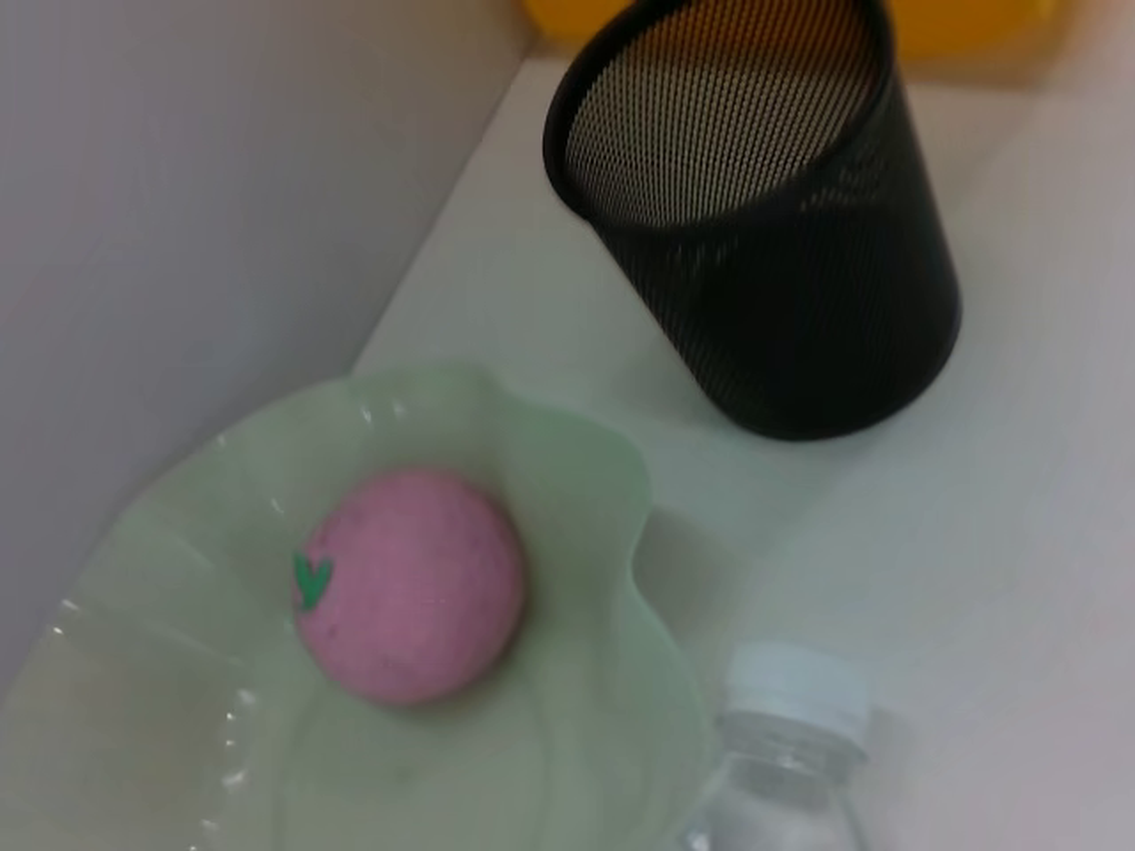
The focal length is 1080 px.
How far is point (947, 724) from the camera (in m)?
0.252
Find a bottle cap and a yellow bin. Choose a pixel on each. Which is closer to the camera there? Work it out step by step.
Bottle cap: pixel (777, 681), depth ≈ 27.5 cm
Yellow bin: pixel (935, 27), depth ≈ 32.6 cm
Compare the depths: 27.5 < 32.6
Answer: bottle cap
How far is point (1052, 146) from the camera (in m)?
0.314
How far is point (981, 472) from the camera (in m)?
0.277
